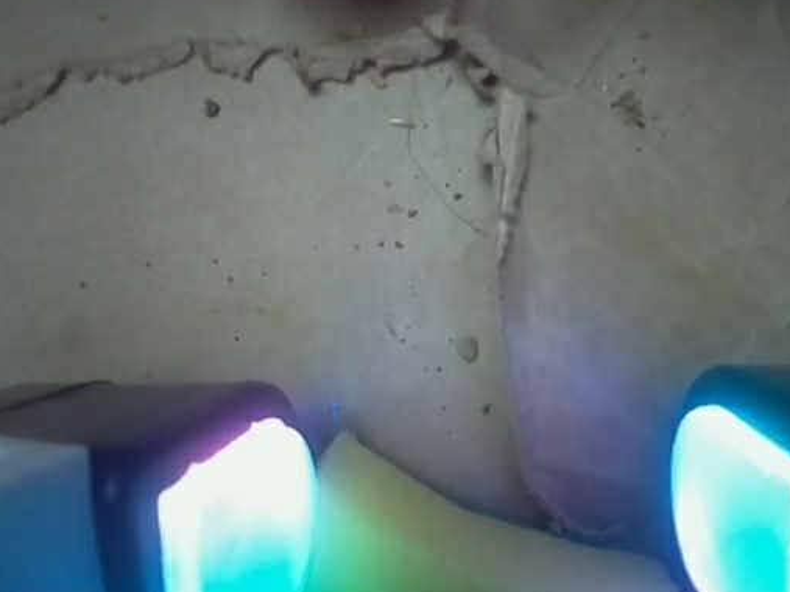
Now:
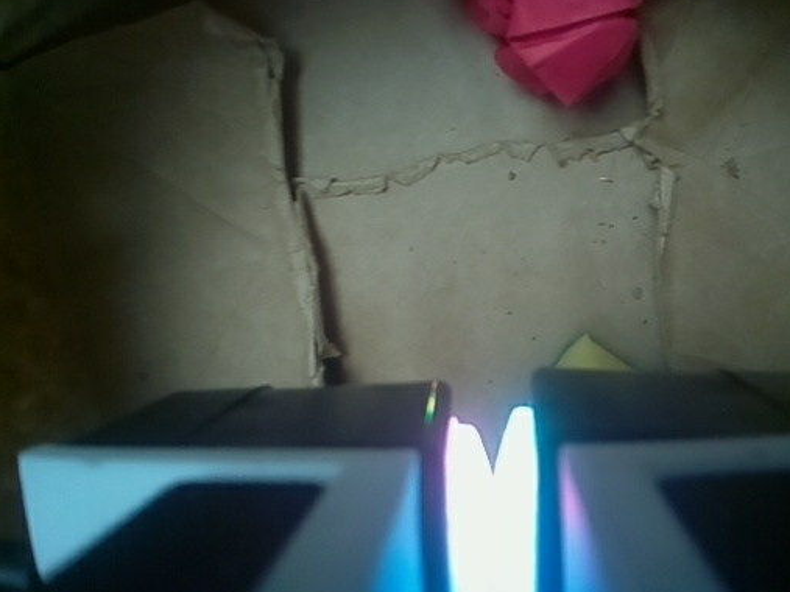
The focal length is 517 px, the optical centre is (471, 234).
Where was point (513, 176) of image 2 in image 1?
[215, 110]
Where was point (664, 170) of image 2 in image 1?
[506, 96]
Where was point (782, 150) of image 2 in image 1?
[712, 80]
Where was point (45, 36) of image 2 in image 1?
out of view
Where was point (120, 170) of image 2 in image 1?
out of view
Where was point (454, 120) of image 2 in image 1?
[107, 1]
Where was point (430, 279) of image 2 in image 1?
[30, 322]
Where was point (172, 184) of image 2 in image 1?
out of view
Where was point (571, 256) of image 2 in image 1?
[332, 274]
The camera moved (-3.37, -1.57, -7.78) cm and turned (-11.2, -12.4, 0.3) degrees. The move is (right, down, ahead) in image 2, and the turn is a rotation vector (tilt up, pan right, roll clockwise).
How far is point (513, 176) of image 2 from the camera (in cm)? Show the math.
Same point in image 1: (215, 110)
Lens distortion: small
Without the rotation = (215, 110) rotated by (11.2, 12.4, -0.3) degrees = (330, 12)
Shift in x = 330 - 513 = -183 px
Pixels from centre = 330 - 471 = -141 px
Depth = (focal length * move right - pixels from centre * move ahead) / shift = (517 * (-3.37) - (-141) * (-7.78)) / (-183) = (-1742.29 - 1096.98) / (-183) = -2839.27 / (-183) = 15.5 cm
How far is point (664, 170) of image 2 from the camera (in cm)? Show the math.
Same point in image 1: (506, 96)
Lens distortion: small
Without the rotation = (506, 96) rotated by (11.2, 12.4, -0.3) degrees = (629, -29)
Shift in y = -29 - 170 = -199 px
Pixels from centre = -29 - 234 = -263 px
Depth = (focal length * move down - pixels from centre * move ahead) / shift = (517 * (-1.57) - (-263) * (-7.78)) / (-199) = (-811.69 - 2046.14) / (-199) = -2857.83 / (-199) = 14.4 cm
